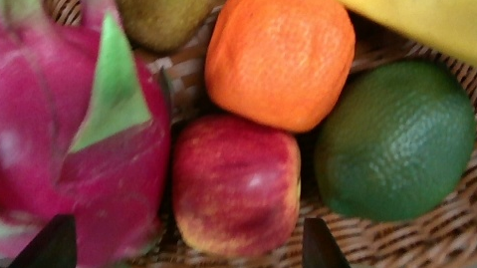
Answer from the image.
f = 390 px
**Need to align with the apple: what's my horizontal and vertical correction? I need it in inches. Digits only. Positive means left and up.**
-0.8, 1.2

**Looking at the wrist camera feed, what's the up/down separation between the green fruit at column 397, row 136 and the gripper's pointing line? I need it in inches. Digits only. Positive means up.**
1.7

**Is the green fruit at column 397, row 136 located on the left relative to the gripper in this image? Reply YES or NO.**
NO.

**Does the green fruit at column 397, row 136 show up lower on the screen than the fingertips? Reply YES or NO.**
NO.

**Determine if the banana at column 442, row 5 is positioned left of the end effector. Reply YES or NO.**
NO.

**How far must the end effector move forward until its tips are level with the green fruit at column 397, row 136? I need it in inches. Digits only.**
0.3

